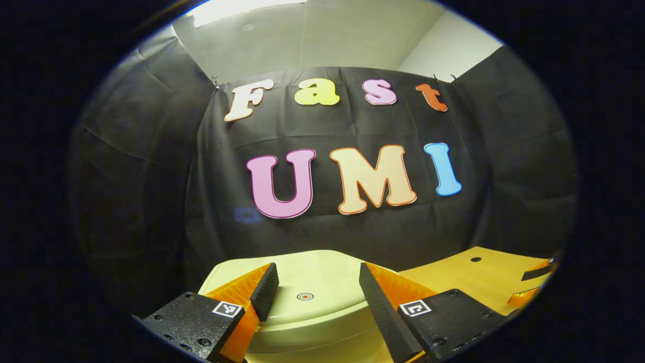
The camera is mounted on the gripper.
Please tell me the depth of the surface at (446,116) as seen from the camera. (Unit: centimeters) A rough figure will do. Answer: 74 cm.
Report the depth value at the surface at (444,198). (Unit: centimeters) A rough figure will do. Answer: 65 cm.
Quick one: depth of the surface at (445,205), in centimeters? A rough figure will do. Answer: 64 cm.
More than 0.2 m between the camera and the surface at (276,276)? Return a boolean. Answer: False
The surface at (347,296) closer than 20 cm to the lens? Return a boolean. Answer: True
